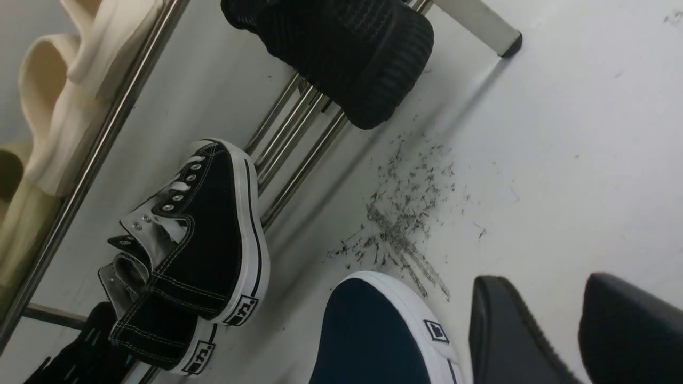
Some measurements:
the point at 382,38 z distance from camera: 13.3 in
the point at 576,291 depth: 9.7 in
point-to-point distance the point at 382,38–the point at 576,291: 8.1 in
